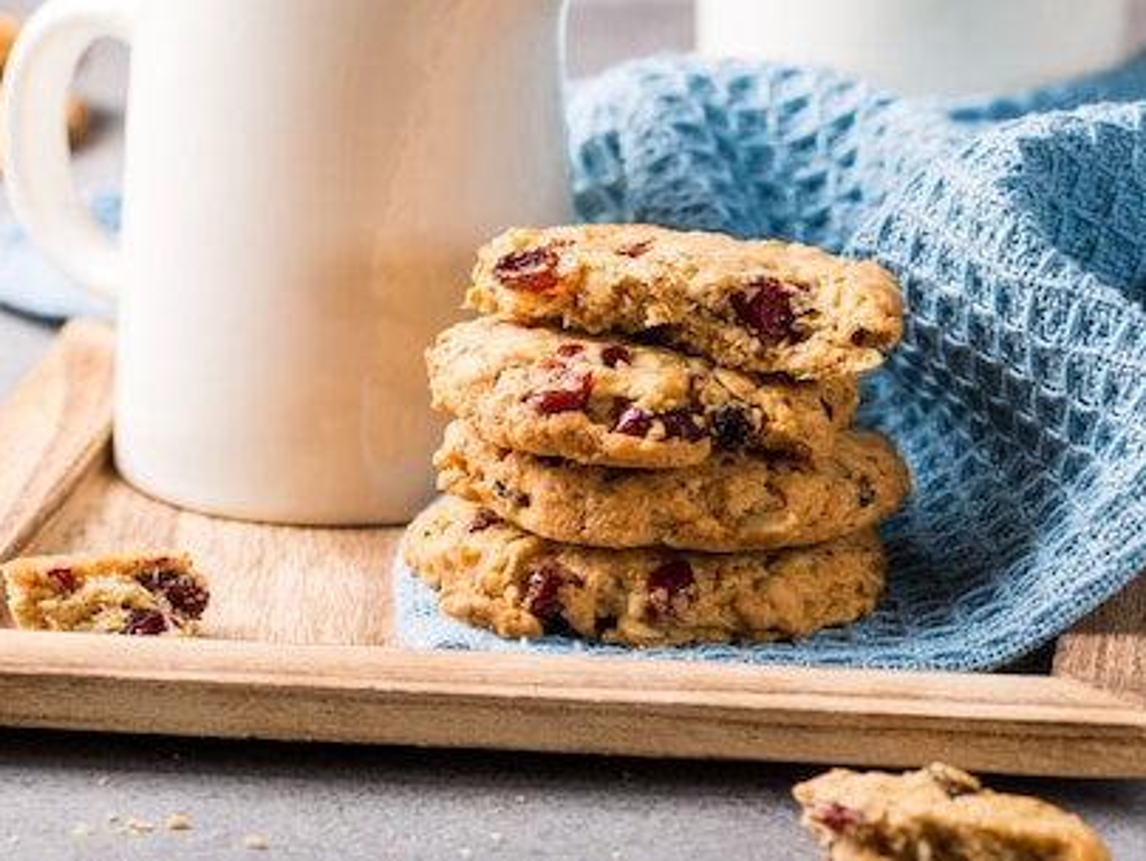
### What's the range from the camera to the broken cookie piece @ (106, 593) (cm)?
About 65.1 centimeters.

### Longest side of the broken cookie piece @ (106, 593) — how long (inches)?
I'd guess 1.2 inches.

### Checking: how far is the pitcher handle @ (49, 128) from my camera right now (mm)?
The pitcher handle @ (49, 128) sits about 745 millimeters away.

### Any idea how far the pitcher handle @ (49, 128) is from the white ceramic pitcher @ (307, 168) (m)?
About 0.070 meters apart.

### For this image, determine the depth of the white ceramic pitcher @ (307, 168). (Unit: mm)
Somewhere near 692 millimeters.

